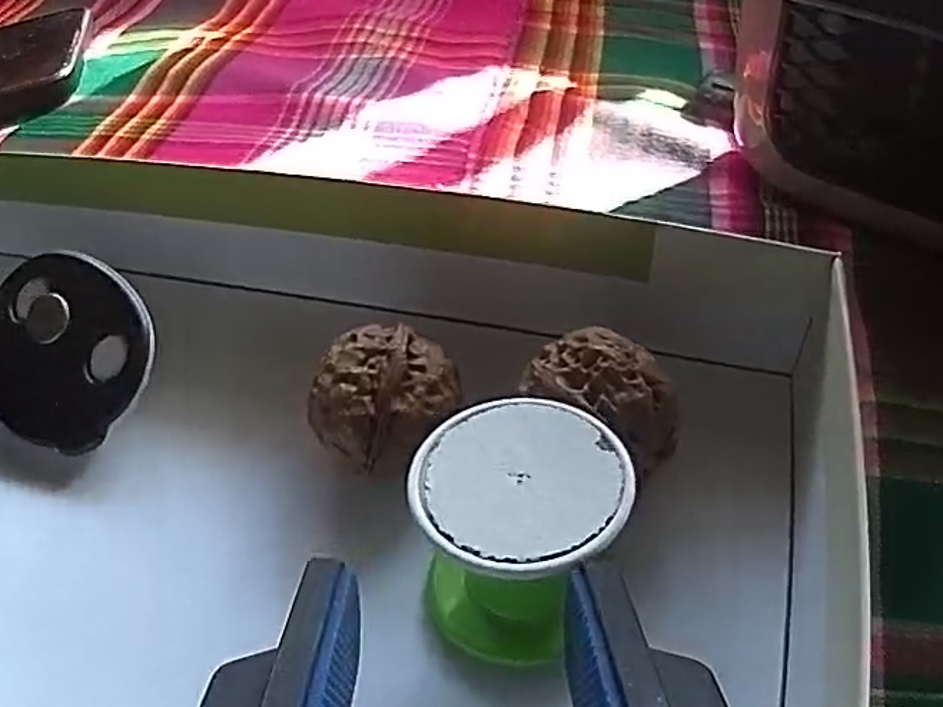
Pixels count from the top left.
To pick up the white round lid @ [518, 487], how wide is it across?
Roughly 3.4 cm
What's the camera's distance to the tray @ [33, 616]?
Roughly 14.9 cm
How far do you reckon the tray @ [33, 616] is from the white round lid @ [518, 487]?
Roughly 9.6 cm
